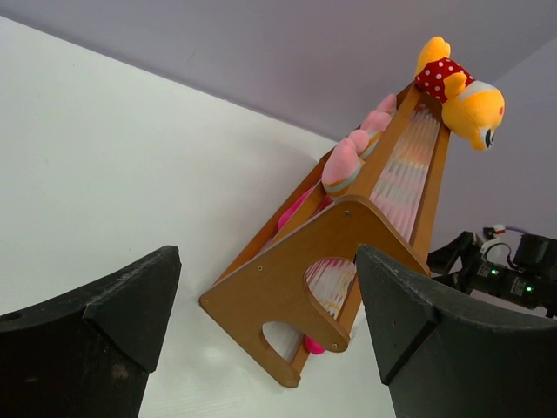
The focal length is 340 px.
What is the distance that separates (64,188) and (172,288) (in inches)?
15.21

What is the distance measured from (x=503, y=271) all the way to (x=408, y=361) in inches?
24.40

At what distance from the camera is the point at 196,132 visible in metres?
0.631

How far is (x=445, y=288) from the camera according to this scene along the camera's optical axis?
3.63 inches

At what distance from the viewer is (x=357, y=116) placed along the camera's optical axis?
0.873 meters

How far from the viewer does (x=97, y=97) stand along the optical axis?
53.3 centimetres

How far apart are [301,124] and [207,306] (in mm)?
546

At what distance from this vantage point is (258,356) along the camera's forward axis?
480mm

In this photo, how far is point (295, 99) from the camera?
2.561 feet

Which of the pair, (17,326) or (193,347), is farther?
(193,347)

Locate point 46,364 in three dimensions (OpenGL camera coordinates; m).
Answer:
(-0.046, -0.029, -0.066)

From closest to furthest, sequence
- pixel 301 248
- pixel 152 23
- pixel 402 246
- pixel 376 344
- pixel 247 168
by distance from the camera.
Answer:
pixel 376 344 < pixel 402 246 < pixel 301 248 < pixel 152 23 < pixel 247 168

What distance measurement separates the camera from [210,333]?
0.469m

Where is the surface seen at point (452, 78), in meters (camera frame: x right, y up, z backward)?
(0.272, 0.214, -0.534)

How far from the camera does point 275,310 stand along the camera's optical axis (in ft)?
1.331

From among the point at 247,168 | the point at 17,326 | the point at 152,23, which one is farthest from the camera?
the point at 247,168

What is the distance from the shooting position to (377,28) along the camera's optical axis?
0.657 m

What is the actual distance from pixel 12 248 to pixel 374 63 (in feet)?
2.348

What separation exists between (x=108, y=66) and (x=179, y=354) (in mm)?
483

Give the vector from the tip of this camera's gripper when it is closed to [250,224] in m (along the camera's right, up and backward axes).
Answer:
(-0.049, -0.002, -0.457)

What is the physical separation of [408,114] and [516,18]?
1.449ft

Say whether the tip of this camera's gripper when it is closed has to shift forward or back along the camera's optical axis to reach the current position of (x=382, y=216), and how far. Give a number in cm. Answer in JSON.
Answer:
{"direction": "forward", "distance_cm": 13.8}

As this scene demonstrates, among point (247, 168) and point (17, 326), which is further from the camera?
point (247, 168)

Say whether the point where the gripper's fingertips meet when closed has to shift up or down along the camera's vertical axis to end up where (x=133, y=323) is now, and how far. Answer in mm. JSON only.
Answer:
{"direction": "down", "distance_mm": 17}

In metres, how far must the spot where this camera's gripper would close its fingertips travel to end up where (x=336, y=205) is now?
0.155

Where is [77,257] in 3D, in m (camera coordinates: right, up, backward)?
(-0.248, -0.053, -0.410)

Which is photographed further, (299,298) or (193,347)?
(193,347)
